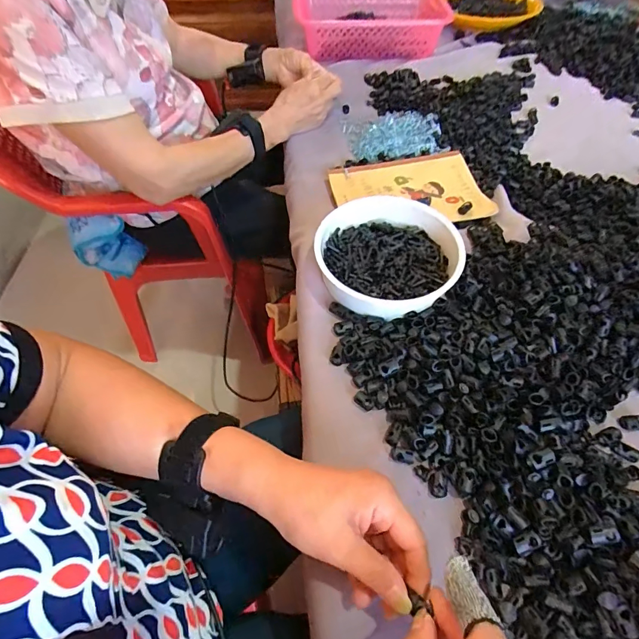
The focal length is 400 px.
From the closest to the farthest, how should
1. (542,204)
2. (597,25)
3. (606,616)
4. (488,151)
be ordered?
(606,616), (542,204), (488,151), (597,25)

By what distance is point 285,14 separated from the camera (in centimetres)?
90.4

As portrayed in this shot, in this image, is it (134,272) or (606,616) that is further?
(134,272)

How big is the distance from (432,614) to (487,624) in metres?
0.052

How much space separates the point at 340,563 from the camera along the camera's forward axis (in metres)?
0.252

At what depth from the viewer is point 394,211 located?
1.621ft

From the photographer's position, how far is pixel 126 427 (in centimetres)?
29.7

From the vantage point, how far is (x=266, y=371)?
3.406ft

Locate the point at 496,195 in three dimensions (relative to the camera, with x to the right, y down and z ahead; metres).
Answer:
(0.256, -0.178, 0.570)

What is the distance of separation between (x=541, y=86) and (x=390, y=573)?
87.9 centimetres

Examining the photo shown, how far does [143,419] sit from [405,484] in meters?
0.222

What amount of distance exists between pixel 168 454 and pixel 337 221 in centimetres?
31.4

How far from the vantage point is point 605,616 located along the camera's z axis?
260mm

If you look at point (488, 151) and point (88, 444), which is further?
point (488, 151)

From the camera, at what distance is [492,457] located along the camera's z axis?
33.7 centimetres

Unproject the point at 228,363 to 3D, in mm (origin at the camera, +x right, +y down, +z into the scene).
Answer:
(-235, 117, 1036)

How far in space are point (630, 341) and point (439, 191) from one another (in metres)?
0.313

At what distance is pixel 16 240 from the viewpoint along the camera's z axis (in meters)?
1.083

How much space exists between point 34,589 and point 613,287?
0.508 metres

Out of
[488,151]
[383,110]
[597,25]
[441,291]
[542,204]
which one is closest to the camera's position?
[441,291]

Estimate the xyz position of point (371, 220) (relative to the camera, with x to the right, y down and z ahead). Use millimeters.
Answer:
(67, -124, 504)

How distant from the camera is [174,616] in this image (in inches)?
11.17

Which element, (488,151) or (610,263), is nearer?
(610,263)
